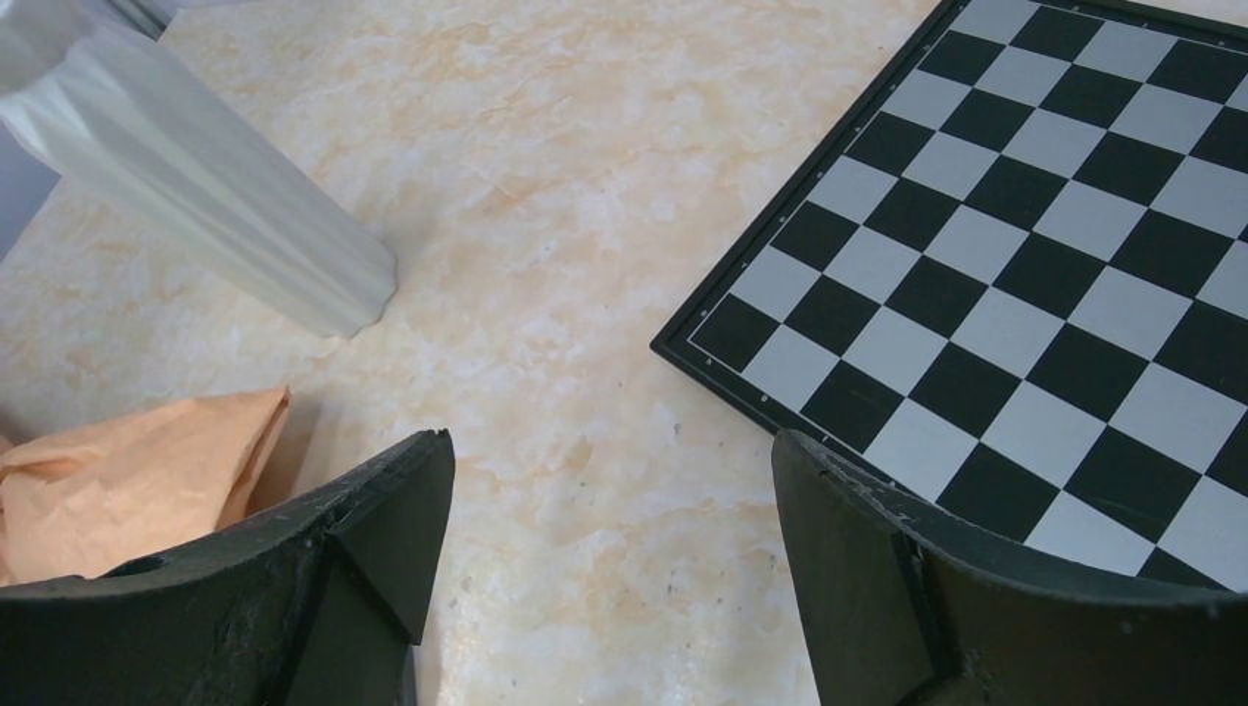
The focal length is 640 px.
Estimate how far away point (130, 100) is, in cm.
28.6
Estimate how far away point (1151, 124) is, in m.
0.317
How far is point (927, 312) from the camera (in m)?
0.311
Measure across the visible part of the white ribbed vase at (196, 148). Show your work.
Real size ≈ 7.4 cm
Opposite edges: (148, 223), (226, 103)
Size in the image = √((226 − 148)² + (223 − 103)²) = 143 px
